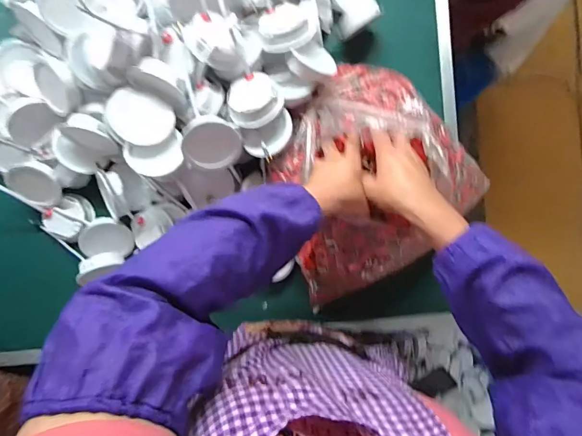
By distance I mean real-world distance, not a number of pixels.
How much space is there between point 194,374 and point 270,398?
0.064 meters

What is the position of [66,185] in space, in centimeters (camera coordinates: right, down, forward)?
(-33.1, -4.8, 55.8)

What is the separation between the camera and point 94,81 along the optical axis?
48.2cm

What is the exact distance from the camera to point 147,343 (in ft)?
0.782

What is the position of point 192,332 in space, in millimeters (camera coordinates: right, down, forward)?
(-70, 82, 271)

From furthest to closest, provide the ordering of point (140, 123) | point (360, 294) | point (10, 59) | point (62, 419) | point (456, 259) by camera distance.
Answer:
point (360, 294), point (10, 59), point (140, 123), point (456, 259), point (62, 419)

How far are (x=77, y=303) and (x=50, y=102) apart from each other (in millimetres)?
377

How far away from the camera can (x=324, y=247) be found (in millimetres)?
514

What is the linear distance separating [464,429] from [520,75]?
5.041 ft

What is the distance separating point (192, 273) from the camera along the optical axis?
0.966 ft

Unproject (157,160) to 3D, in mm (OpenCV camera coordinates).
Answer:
(-169, -73, 479)

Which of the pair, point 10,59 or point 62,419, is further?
point 10,59

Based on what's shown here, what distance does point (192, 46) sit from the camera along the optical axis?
0.455 meters

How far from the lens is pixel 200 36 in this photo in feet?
1.473

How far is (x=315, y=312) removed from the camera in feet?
1.984

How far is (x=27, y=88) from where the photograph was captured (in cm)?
52.2

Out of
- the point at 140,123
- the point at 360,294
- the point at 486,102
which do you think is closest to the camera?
the point at 140,123

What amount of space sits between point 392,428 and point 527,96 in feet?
5.069

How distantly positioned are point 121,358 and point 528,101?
1666 millimetres

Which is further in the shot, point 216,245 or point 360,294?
point 360,294

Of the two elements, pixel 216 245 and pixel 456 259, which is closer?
pixel 216 245

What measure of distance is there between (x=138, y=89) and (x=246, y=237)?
25.6cm

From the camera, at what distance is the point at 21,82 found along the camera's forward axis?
52.2 centimetres
